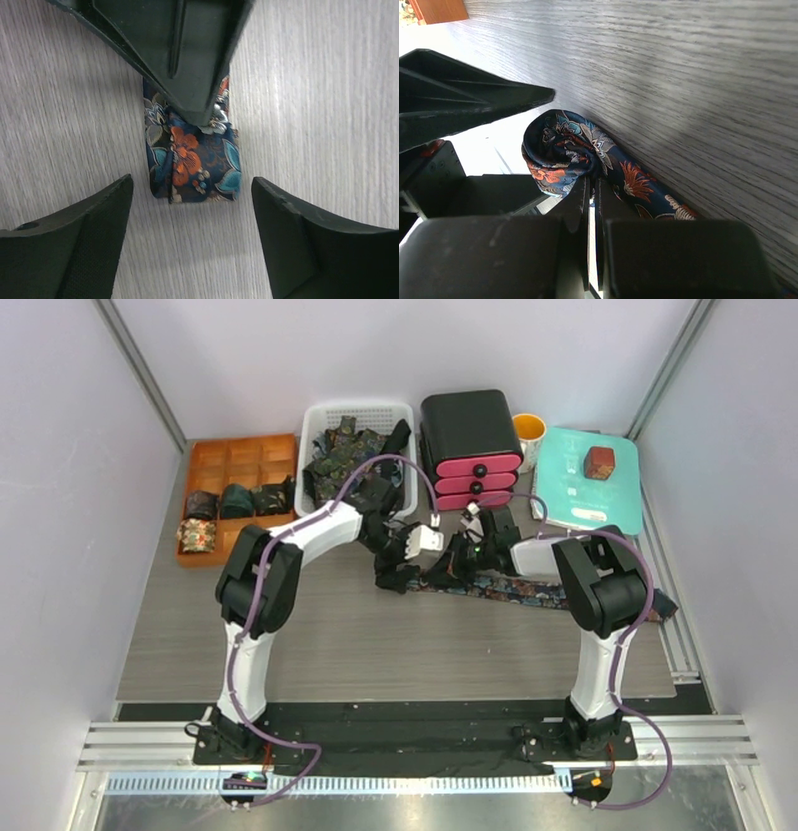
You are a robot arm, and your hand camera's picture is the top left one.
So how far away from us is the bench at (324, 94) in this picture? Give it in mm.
About 158 mm.
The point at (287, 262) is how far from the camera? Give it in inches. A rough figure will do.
Close to 4 in.
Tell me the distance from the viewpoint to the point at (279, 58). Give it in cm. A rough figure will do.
About 15 cm from the camera.
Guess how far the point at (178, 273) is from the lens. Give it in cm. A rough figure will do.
The camera is 18 cm from the point at (178, 273).
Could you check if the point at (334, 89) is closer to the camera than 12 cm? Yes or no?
No.
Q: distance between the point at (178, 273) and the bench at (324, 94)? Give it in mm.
They're about 160 mm apart.
